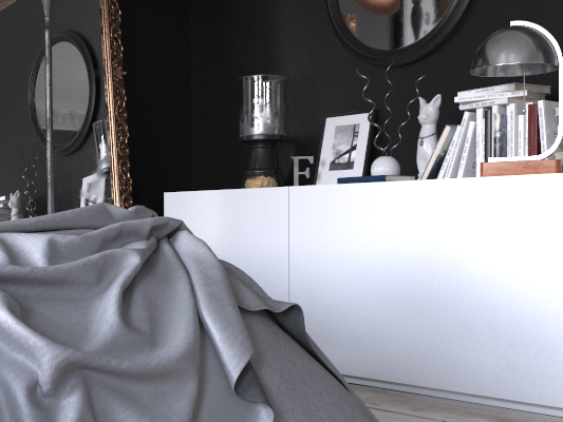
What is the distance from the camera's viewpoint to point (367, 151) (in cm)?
480

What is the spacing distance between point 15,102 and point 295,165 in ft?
4.95

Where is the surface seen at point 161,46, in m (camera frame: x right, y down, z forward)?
(-0.73, -1.00, 5.70)

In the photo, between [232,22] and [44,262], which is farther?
[232,22]

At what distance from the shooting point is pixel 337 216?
417 cm

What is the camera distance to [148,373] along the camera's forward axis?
1982 millimetres

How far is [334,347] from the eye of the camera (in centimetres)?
418

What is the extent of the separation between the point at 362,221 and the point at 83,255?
2.00 metres

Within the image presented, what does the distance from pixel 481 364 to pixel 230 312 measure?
1708 mm

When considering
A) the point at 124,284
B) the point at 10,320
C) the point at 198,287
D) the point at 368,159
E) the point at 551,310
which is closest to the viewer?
the point at 10,320

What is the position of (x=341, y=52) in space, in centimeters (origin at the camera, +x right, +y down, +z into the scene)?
(31, -83, 502)

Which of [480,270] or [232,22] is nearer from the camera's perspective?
[480,270]

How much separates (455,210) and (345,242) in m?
0.57

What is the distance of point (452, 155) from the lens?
413 centimetres

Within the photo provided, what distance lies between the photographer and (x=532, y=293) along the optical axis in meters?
3.52

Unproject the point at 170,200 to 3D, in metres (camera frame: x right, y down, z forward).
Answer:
(-0.59, -0.05, 4.98)

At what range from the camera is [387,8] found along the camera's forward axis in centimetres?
478

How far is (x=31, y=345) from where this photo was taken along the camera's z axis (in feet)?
6.06

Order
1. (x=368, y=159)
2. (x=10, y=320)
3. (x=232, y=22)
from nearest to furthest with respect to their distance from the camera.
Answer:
(x=10, y=320) < (x=368, y=159) < (x=232, y=22)

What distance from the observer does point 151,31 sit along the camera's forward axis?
5.65 meters

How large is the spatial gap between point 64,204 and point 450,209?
222 cm

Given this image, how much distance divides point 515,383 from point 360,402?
116 centimetres

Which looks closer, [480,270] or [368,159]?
[480,270]
